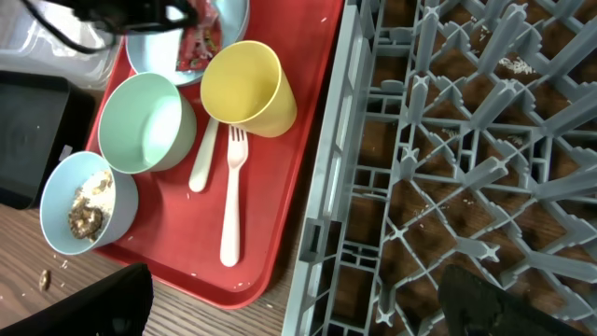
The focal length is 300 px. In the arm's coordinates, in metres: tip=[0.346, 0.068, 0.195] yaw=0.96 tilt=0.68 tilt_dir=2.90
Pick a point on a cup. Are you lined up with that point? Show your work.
Cup: pixel (247, 98)
Where the gripper would land, going straight down: (354, 245)
Offset right in the image ≈ -0.105 m
Offset up in the image ≈ 0.148 m
Image right, in the arm's axes = (cos(yaw), sin(yaw)) = (cos(0.96), sin(0.96)) = (0.574, 0.819)
Image up, in the arm's axes = (-sin(yaw), cos(yaw)) = (-0.819, 0.574)
Move = offset right · image right + offset up · image up = -0.105 · (0.574, 0.819) + 0.148 · (-0.819, 0.574) = (-0.181, -0.001) m
Goal = tip + move = (0.346, 0.068) + (-0.181, -0.001) = (0.165, 0.067) m
Length of the move = √((-0.181)² + (-0.001)²) = 0.181 m
Lined up (within 0.02 m)? 0.181 ≥ 0.02, so no
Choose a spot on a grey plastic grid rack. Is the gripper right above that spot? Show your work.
Grey plastic grid rack: pixel (351, 97)
Where the gripper would land, going straight down: (354, 245)
Offset right in the image ≈ 0.006 m
Offset up in the image ≈ 0.121 m
Image right, in the arm's axes = (cos(yaw), sin(yaw)) = (cos(0.96), sin(0.96)) = (0.574, 0.819)
Image up, in the arm's axes = (-sin(yaw), cos(yaw)) = (-0.819, 0.574)
Move = offset right · image right + offset up · image up = 0.006 · (0.574, 0.819) + 0.121 · (-0.819, 0.574) = (-0.096, 0.074) m
Goal = tip + move = (0.346, 0.068) + (-0.096, 0.074) = (0.250, 0.142) m
Length of the move = √((-0.096)² + 0.074²) = 0.121 m
Lined up (within 0.02 m)? 0.121 ≥ 0.02, so no
